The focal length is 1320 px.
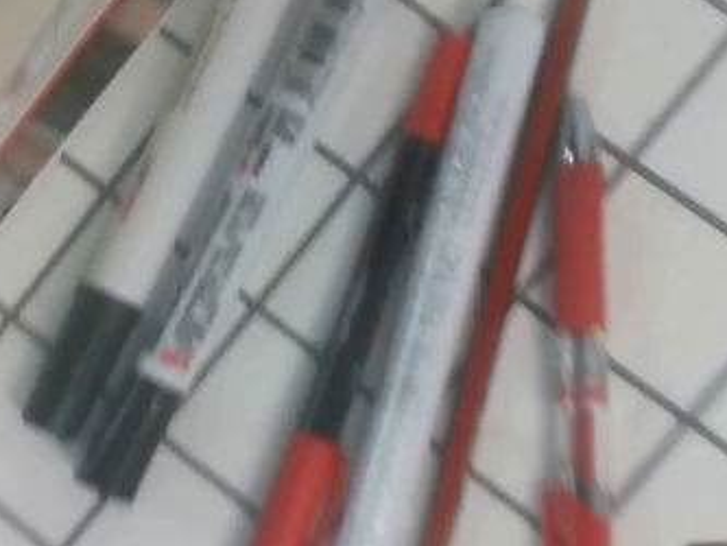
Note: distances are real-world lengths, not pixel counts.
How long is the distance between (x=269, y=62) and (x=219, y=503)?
4.27 inches

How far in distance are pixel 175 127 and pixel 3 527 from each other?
0.356 ft

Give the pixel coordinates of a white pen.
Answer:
[437, 287]

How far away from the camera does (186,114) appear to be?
1.040 ft

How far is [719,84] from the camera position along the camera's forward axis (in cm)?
31.8

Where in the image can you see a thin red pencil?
(496, 333)

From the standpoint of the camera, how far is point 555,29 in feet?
1.05

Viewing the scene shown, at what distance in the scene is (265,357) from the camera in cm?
32.1

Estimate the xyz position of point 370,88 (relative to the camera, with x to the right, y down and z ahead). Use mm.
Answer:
(1, -45, 326)

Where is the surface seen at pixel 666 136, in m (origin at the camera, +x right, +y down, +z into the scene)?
(0.070, -0.031, 0.318)

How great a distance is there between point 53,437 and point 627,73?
0.16m

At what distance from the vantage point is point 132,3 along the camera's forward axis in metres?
0.34

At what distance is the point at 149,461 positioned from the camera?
1.034 feet

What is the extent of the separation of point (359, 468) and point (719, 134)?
11.3 cm

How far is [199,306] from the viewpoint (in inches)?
12.24

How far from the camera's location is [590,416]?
0.31m
